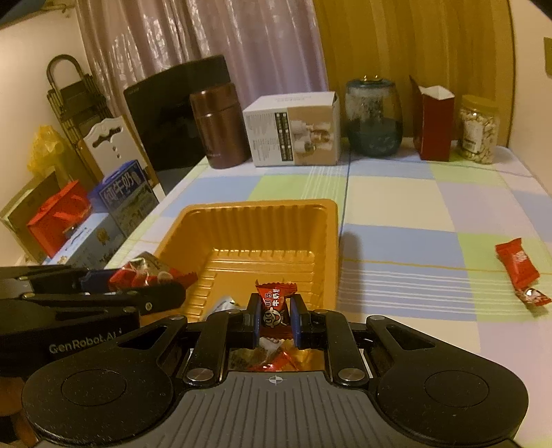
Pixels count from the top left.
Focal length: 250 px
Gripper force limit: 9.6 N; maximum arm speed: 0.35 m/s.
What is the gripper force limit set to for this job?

9.6 N

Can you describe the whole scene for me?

An open tan box holding some small colourful items sits on a light-coloured table, with black gripper parts in front of it. Behind it are a white box, dark containers, a glass jar and a dark red carton, and a couple of small red items lie off to the right. Pale curtains and a window form the background.

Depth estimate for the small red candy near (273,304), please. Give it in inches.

~5.3 in

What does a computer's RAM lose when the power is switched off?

The data stored in it

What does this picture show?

A black robot gripper reaches over an open tan box of small items on a pale table, with more containers lined up behind it.

